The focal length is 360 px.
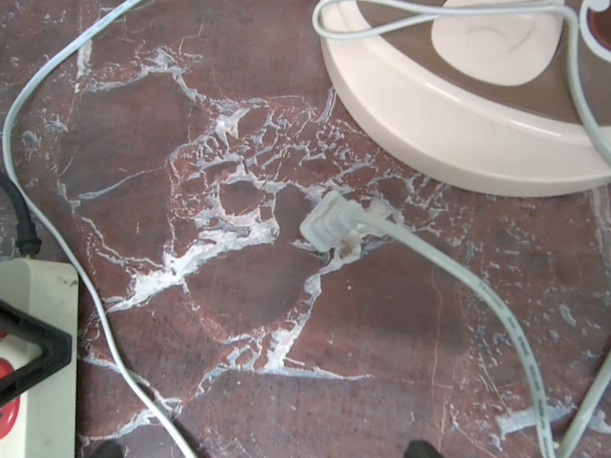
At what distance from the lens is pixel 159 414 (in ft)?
0.62

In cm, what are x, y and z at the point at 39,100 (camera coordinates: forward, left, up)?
(24.3, 18.8, 8.4)

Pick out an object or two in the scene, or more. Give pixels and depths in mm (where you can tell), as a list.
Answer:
- strip (44, 382): 165 mm
- white plug (331, 219)

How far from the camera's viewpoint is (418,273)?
20.3 centimetres

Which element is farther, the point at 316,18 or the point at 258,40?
the point at 258,40

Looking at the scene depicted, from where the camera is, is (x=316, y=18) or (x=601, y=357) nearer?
(x=601, y=357)

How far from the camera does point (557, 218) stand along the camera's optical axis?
20.7cm

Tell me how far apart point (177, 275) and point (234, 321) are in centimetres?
4.4

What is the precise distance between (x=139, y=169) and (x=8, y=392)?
135mm

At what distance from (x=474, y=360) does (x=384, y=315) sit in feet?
0.16

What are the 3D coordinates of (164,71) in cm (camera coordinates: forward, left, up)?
(24.1, 9.6, 9.8)

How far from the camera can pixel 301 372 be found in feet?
0.63

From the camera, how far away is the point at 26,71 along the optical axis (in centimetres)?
24.8

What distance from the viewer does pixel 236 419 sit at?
0.19 metres

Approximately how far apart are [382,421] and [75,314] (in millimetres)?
178

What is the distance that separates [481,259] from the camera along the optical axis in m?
0.20

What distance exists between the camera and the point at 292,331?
0.20m

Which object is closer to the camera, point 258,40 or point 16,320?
point 16,320
